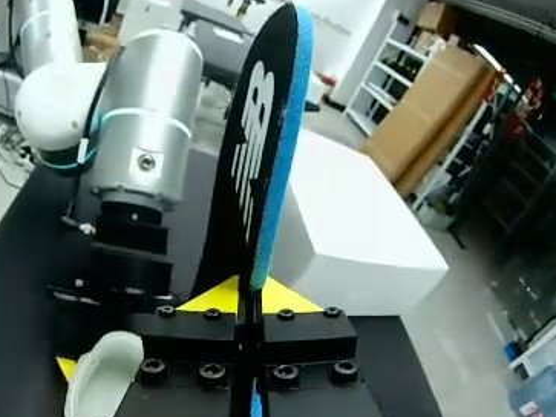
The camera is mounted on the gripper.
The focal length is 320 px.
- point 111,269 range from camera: 25 centimeters
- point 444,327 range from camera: 203 centimeters
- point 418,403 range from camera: 44 centimeters
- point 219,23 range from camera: 236 centimeters
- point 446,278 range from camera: 259 centimeters
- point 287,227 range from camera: 47 centimeters
